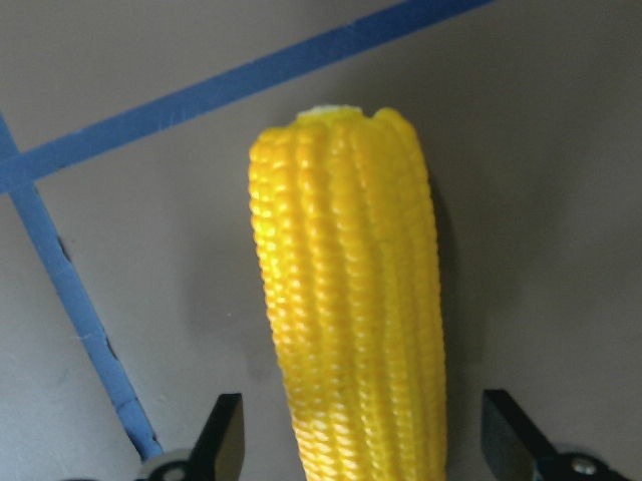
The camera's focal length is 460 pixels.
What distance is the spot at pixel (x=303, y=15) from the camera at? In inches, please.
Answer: 5.8
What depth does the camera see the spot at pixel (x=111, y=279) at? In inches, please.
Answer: 6.5
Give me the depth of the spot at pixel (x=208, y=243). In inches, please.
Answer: 6.3
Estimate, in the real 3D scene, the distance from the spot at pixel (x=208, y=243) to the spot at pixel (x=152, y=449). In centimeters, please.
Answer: 8.5
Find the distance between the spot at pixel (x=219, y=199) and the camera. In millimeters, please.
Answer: 158
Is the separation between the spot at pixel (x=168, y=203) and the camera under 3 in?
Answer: no
